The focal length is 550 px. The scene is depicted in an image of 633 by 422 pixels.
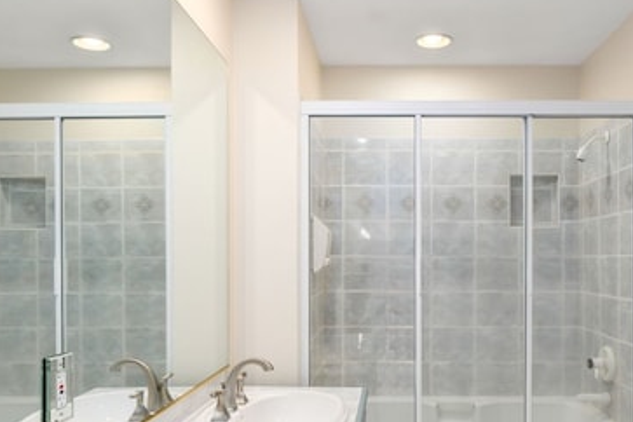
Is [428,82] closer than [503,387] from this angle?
No

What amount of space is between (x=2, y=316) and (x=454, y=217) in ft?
6.44

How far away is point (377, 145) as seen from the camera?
260cm

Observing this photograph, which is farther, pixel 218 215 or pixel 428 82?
pixel 428 82

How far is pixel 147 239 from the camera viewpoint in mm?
1618

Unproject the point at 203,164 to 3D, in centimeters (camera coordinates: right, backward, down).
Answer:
(-39, -201, -15)

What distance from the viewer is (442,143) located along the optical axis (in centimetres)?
257

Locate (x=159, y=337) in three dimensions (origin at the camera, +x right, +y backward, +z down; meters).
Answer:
(-0.46, -1.66, 0.38)

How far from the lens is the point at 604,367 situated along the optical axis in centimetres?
237

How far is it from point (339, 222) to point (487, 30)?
123 cm

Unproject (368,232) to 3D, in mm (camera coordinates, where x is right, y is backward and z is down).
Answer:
(256, -2598, 107)

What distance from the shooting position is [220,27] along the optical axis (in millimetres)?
2306

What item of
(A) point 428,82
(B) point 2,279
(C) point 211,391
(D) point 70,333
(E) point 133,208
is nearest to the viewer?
(B) point 2,279

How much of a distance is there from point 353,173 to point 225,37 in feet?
2.60

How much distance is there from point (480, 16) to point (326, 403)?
74.9 inches

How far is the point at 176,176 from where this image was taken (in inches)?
70.6

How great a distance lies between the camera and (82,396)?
50.3 inches

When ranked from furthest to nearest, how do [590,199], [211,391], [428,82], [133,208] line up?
[428,82]
[590,199]
[211,391]
[133,208]

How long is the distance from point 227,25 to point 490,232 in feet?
4.81

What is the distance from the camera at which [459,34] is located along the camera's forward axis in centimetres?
283

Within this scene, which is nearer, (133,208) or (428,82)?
(133,208)

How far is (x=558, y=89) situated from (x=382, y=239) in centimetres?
160

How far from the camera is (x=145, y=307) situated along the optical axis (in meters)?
1.59
